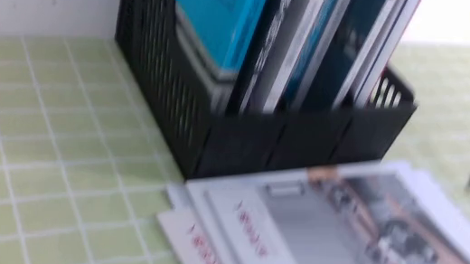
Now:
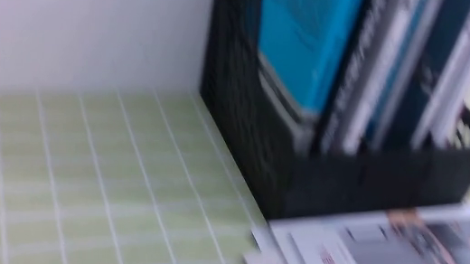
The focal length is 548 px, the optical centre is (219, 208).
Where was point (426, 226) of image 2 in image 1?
[345, 182]
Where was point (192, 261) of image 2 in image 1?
[99, 220]
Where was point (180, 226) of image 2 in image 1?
[88, 183]
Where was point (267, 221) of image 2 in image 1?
[184, 179]
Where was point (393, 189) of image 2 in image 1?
[312, 144]
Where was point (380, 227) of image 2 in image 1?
[299, 184]
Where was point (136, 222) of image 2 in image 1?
[38, 179]
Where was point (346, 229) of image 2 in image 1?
[265, 186]
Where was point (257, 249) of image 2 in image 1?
[171, 207]
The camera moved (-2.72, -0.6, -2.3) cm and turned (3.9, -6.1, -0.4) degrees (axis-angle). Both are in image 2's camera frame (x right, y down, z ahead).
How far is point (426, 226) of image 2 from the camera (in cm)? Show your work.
In image 1: (345, 182)
Lens distortion: small
With the camera's turn undone = (345, 182) rotated by (-3.9, 6.1, 0.4) degrees = (408, 220)
Disparity in x = 408 − 426 = -18 px
Pixels from centre = 408 − 219 = 189 px
Depth = (focal length × move right − pixels from centre × move ahead) ÷ disparity = (548 × (-2.72) − 189 × (-2.3)) ÷ (-18) = (-1490.56 − (-434.7)) ÷ (-18) = -1055.86 ÷ (-18) = 58.7 cm
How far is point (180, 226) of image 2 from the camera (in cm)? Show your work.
In image 1: (88, 183)
Lens distortion: small
With the camera's turn undone = (88, 183) rotated by (-3.9, 6.1, 0.4) degrees = (149, 220)
Disparity in x = 149 − 180 = -31 px
Pixels from centre = 149 − 219 = -70 px
Depth = (focal length × move right − pixels from centre × move ahead) ÷ disparity = (548 × (-2.72) − (-70) × (-2.3)) ÷ (-31) = (-1490.56 − 161) ÷ (-31) = -1651.56 ÷ (-31) = 53.3 cm
